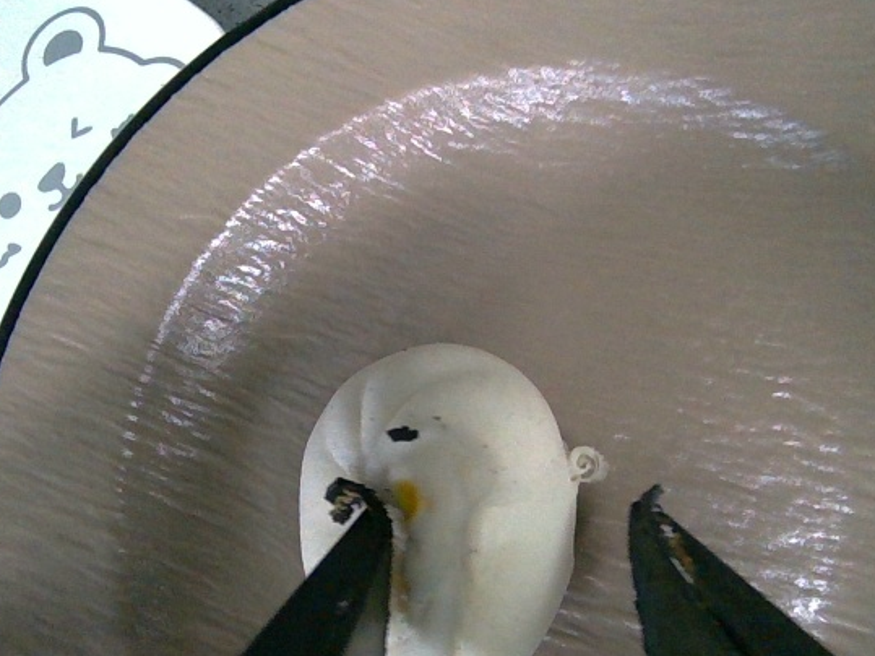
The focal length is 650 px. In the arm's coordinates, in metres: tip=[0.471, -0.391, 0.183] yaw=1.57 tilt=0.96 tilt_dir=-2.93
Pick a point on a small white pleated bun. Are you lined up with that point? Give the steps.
Small white pleated bun: at (461, 460)
Where the gripper would land, going straight down: (499, 522)
Gap right in the picture ≈ -0.003 m
Gap up in the picture ≈ 0.007 m
Picture right, in the arm's axes = (cos(yaw), sin(yaw)) = (cos(1.57), sin(1.57)) = (0.001, 1.000)
Picture up, in the arm's axes = (-sin(yaw), cos(yaw)) = (-1.000, 0.001)
Move = gap right * picture right + gap up * picture up = -0.003 * (0.001, 1.000) + 0.007 * (-1.000, 0.001) = (-0.007, -0.003) m
Goal = tip + move = (0.471, -0.391) + (-0.007, -0.003) = (0.464, -0.394) m
Length of the move = sqrt((-0.007)^2 + (-0.003)^2) = 0.008 m
Lined up (within 0.02 m)? 0.008 < 0.02, so yes
